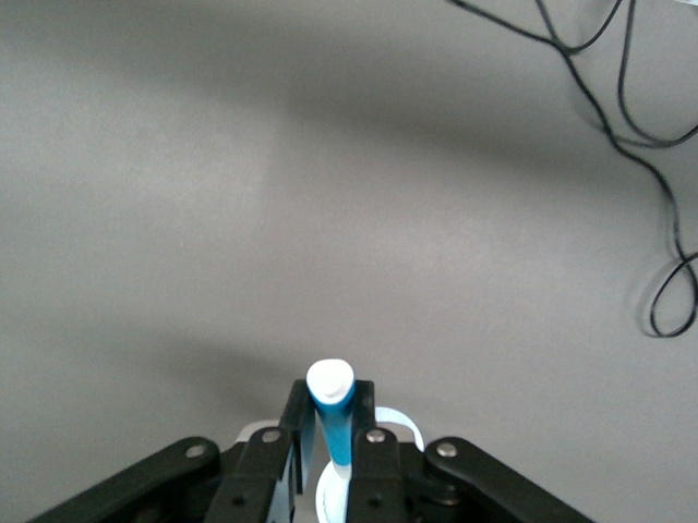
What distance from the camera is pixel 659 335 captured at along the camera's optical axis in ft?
1.27

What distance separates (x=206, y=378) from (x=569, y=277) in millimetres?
361

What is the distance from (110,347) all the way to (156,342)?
0.05 m

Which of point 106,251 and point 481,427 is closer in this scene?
point 481,427

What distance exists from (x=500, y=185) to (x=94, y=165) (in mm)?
403

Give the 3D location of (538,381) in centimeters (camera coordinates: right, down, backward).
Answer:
(17.4, 11.1, -39.3)

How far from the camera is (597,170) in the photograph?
1.301ft

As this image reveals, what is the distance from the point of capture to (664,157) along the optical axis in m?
0.39

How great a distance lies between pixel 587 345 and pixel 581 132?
0.20m

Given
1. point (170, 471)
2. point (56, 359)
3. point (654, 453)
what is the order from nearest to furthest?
point (170, 471) → point (654, 453) → point (56, 359)

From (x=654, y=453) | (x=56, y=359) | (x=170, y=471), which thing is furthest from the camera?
(x=56, y=359)

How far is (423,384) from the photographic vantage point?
15.68 inches

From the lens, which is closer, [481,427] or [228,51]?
[481,427]

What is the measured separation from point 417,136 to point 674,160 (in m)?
0.24

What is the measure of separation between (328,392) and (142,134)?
15.14 inches

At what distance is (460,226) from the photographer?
40.2 centimetres

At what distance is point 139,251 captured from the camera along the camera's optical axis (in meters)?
0.42

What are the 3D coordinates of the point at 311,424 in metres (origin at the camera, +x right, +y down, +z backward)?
(-0.015, 0.059, -0.155)

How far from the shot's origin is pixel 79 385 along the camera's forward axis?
41.7 centimetres

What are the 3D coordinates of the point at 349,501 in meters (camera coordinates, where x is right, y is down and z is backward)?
(0.000, 0.050, -0.087)

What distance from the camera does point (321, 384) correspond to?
14.8cm

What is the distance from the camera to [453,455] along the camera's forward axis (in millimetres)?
107

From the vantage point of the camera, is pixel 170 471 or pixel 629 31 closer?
pixel 170 471
